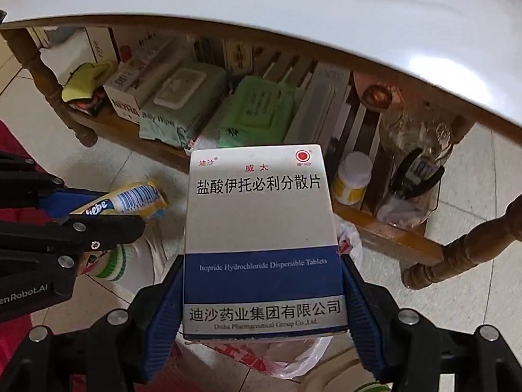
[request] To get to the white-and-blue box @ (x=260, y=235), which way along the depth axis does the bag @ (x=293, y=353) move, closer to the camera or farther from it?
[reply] closer
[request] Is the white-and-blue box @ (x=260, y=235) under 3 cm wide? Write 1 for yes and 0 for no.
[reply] 0
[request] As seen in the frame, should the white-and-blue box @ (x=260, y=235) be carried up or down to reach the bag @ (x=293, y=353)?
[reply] down
